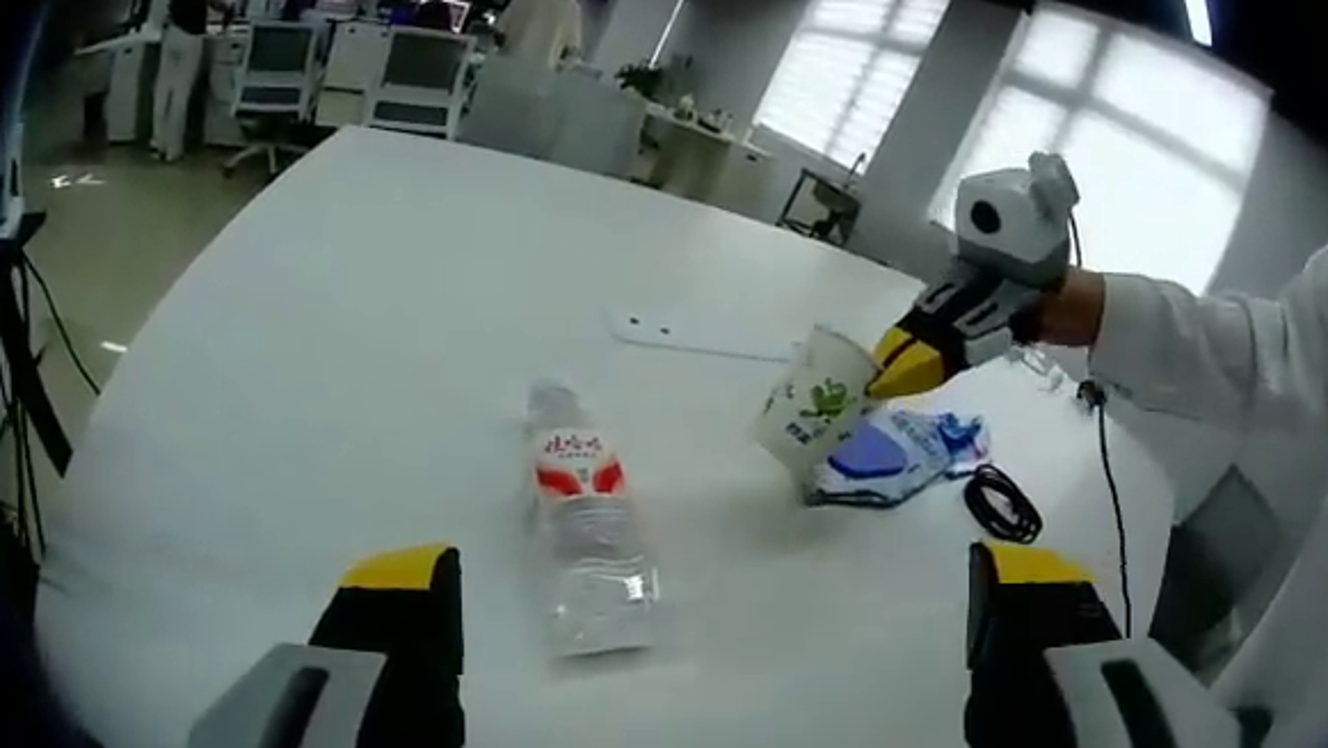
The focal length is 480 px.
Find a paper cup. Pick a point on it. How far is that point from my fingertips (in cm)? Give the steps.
Where the fingertips would meet: pixel (705, 526), depth ≈ 12.4 cm
Paper cup: pixel (817, 403), depth ≈ 29.2 cm
Forward = object depth - fingertip depth = 29.2 - 12.4 = 16.8 cm
Right of the fingertips ≈ 6.5 cm
Down from the fingertips ≈ -1.1 cm
Distance = √(forward² + right² + down²) = √(16.8² + 6.5² + (-1.1)²) = 18.0 cm
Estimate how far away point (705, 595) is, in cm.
26.1
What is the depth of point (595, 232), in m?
0.673
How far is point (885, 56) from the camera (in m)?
3.190
